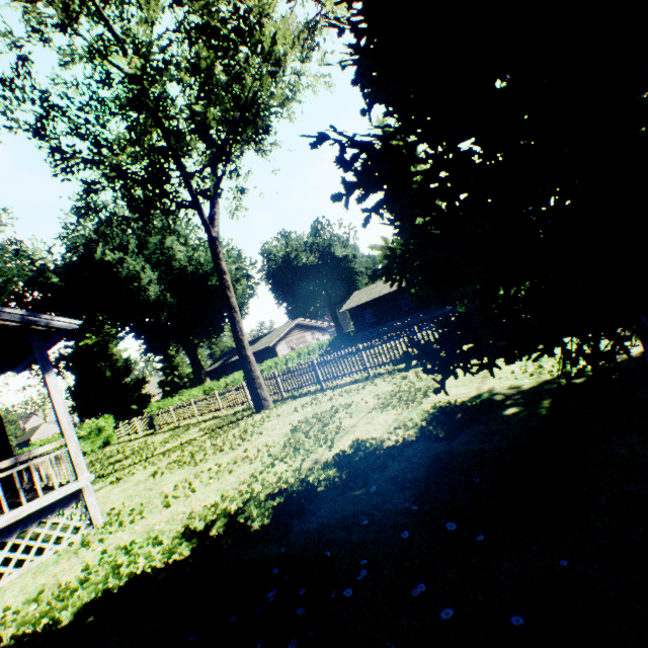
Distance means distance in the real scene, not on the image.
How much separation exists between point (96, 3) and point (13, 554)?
16020 millimetres

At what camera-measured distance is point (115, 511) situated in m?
7.71

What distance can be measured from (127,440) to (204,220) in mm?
18374

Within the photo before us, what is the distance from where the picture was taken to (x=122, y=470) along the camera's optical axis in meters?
12.6

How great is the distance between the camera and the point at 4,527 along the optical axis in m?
6.04

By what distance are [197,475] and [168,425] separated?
17982 millimetres

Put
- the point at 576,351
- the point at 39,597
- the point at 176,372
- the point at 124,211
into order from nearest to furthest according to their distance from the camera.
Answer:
the point at 576,351
the point at 39,597
the point at 124,211
the point at 176,372

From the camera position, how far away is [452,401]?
679 cm

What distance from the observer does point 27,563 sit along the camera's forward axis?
6141 millimetres

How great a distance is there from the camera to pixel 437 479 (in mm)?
3961

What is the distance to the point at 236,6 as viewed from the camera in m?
13.4

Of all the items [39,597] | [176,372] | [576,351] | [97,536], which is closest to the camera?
[576,351]

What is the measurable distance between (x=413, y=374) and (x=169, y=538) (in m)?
8.04

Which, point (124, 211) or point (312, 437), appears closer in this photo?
point (312, 437)

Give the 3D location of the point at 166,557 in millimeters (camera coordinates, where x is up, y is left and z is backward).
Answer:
(-3298, 2225, -4578)

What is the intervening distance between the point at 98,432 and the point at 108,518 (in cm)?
2277

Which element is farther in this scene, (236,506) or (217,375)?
(217,375)

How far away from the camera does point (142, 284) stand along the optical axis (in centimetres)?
3181

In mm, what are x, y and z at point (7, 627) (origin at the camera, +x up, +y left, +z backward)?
(-4073, 4250, -4352)

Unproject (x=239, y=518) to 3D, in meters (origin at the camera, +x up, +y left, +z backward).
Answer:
(-2.99, 1.30, -4.97)

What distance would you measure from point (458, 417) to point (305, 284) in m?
46.4

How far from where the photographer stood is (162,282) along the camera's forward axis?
1383 inches

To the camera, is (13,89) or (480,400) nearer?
(480,400)
